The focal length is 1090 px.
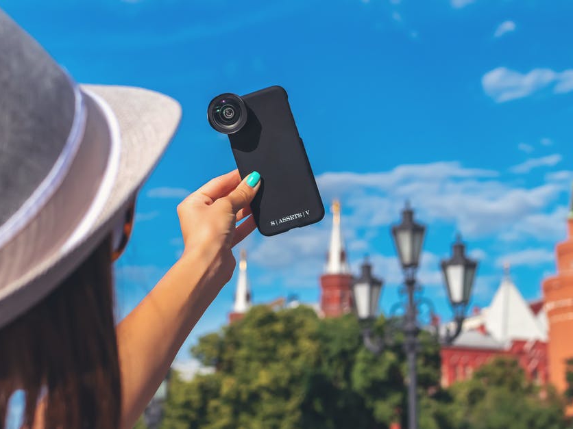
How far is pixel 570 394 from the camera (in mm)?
52045

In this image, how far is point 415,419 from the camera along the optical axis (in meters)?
13.3

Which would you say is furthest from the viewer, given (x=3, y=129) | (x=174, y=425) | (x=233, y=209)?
(x=174, y=425)

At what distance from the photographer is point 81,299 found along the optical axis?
133 cm

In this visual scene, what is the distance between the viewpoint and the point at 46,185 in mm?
1244

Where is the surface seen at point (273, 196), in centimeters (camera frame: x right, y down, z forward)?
(-2, -3, 173)

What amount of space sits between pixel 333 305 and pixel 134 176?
78389mm

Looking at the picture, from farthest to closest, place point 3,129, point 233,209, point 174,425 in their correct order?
point 174,425 → point 233,209 → point 3,129

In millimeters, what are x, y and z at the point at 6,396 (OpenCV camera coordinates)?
(-321, 209, 1245)

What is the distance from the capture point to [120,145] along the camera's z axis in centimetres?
141

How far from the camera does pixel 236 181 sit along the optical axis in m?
1.75

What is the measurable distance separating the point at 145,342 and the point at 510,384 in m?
57.7

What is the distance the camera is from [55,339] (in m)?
1.29

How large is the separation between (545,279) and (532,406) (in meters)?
14.7

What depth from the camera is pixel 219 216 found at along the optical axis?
1607mm

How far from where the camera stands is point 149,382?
1.45m

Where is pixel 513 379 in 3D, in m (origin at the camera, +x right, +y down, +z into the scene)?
(12.04, 8.78, 57.67)

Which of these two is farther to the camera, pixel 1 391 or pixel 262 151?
pixel 262 151

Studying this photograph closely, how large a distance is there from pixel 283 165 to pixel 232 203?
13 centimetres

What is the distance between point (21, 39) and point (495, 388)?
5468 centimetres

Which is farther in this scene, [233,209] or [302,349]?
[302,349]

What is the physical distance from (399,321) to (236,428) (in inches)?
246

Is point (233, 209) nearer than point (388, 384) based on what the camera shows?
Yes
